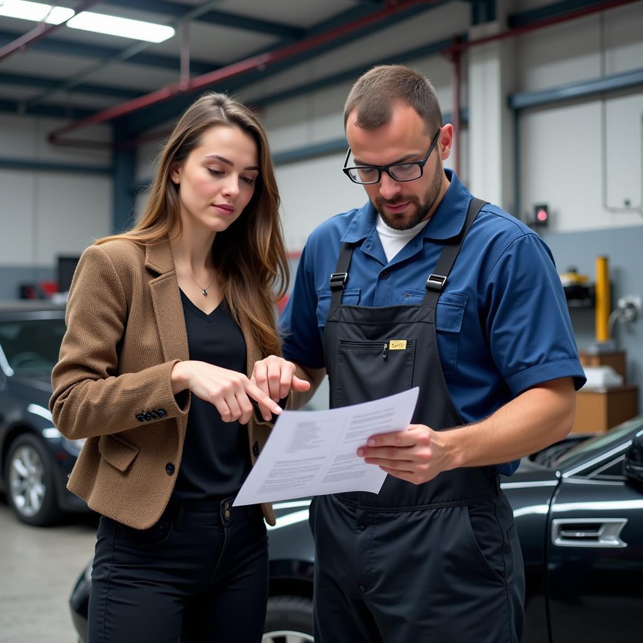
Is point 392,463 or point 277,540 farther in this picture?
point 277,540

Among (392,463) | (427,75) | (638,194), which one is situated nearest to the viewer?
(392,463)

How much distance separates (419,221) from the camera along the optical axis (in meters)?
1.67

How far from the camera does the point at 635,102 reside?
23.0 ft

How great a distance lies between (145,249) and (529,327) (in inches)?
30.5

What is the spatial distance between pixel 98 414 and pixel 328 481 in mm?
433

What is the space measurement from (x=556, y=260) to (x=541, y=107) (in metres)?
1.48

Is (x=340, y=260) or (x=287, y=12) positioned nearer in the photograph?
(x=340, y=260)

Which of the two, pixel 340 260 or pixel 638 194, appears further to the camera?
pixel 638 194

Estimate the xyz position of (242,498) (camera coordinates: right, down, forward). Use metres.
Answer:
(-0.13, 0.30, 1.41)

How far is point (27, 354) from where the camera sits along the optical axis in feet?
18.5

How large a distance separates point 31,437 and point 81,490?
12.6ft

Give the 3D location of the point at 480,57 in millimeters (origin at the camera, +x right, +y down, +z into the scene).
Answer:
(1526, -2531, 8031)

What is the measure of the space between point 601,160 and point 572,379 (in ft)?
20.6

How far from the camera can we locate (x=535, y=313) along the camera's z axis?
5.00ft

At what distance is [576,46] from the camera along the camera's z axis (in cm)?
747

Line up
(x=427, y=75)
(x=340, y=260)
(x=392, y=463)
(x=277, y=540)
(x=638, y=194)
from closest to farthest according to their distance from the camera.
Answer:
(x=392, y=463) → (x=340, y=260) → (x=277, y=540) → (x=638, y=194) → (x=427, y=75)

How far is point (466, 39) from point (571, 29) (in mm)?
1144

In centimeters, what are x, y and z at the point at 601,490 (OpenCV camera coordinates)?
(75, 45, 225)

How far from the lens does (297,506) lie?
2.52 metres

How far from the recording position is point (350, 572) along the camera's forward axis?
1.65m

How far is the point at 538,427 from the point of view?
1.48 metres

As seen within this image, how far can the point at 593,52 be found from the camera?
24.0 ft
